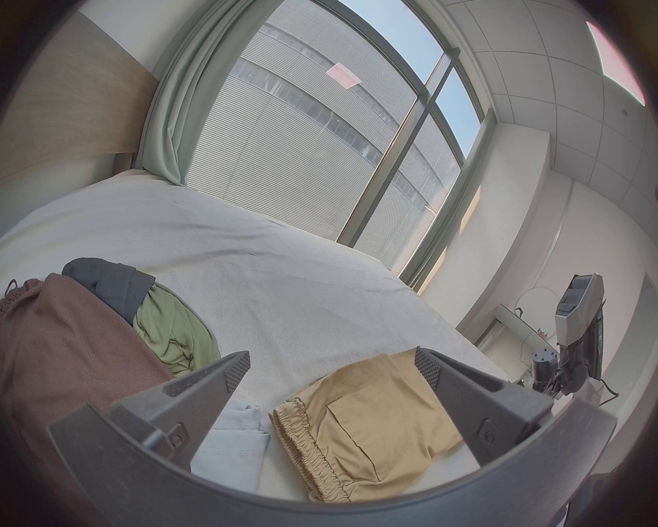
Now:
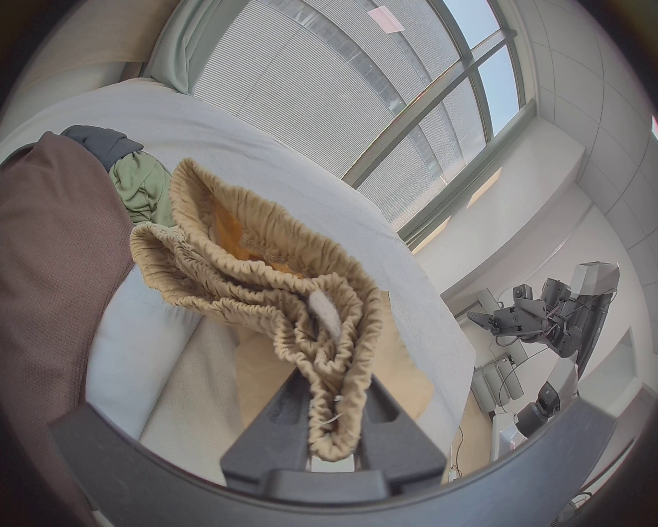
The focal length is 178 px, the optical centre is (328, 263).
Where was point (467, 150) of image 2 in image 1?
[446, 178]
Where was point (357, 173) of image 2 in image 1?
[352, 230]
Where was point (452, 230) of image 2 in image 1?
[452, 258]
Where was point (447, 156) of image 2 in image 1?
[429, 189]
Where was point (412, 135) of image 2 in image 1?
[395, 181]
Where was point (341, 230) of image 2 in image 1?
[353, 308]
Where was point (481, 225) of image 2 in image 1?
[478, 246]
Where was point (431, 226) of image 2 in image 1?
[431, 260]
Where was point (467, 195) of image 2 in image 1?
[456, 221]
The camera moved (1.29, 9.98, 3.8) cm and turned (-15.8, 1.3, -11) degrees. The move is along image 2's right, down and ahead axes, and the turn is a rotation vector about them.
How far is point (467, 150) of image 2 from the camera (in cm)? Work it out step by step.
Match in image 1: (446, 178)
Lens distortion: too large to triangulate
Estimated depth ≈ 141.9 cm
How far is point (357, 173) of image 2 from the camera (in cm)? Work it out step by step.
Match in image 1: (352, 230)
Lens distortion: too large to triangulate
Estimated depth ≈ 135.9 cm
